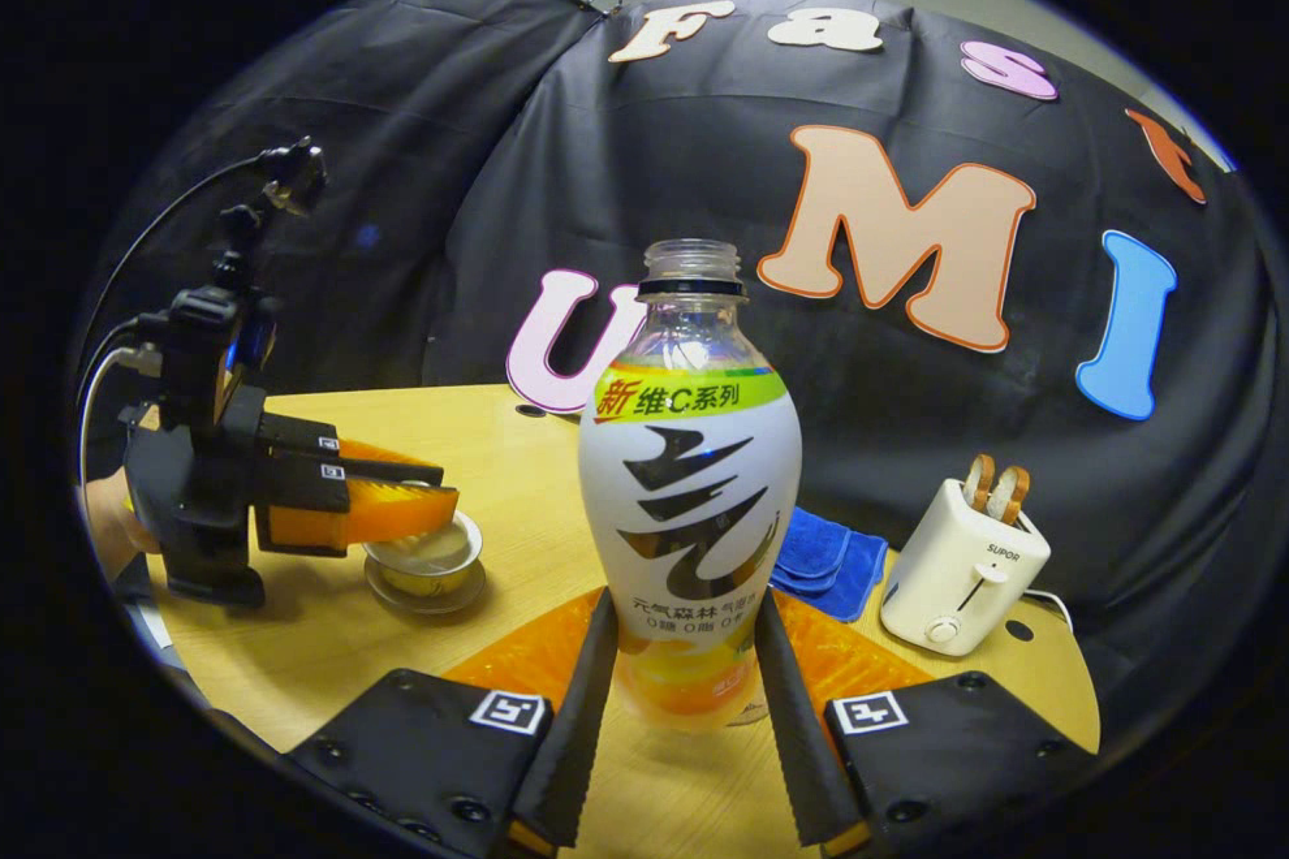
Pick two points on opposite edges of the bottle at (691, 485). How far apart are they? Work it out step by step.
Actual size ≈ 5.2 cm
Endpoints: (581, 485), (797, 485)
Apparent size = 797 - 581 = 216 px
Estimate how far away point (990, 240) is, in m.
0.404
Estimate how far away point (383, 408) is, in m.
0.542
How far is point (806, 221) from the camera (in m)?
0.533
